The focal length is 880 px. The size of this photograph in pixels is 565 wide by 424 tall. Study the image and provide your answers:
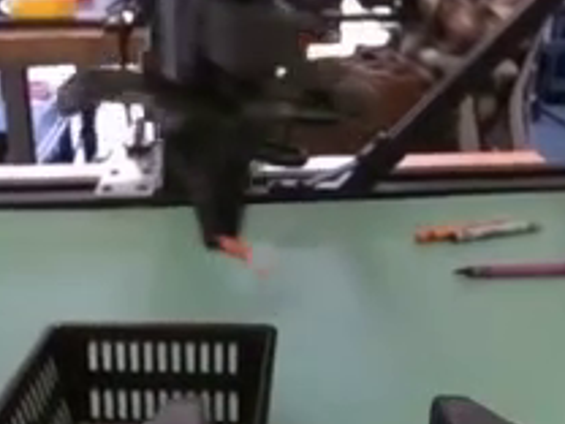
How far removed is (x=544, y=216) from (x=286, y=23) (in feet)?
1.402

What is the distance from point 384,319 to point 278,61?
210 mm

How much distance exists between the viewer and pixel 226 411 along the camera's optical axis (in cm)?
44.2

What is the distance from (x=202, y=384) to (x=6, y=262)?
0.308 metres

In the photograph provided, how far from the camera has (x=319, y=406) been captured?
48.3cm

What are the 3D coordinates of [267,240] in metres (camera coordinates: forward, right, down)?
(0.743, -0.014, 0.025)

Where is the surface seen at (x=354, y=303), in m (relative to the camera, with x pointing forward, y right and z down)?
(0.620, 0.049, 0.065)

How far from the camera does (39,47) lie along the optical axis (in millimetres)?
1864

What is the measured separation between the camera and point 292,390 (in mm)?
503

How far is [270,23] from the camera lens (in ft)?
1.497

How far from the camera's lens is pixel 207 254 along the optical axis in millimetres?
705

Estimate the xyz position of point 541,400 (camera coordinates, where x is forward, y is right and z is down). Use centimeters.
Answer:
(49.2, 14.4, 10.6)

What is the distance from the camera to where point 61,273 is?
66.3 cm

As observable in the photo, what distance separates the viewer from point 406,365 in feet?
1.742

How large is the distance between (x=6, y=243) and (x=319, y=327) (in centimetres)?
29.9

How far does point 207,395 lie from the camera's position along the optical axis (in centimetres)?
44.0

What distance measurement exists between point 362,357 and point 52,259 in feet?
0.928
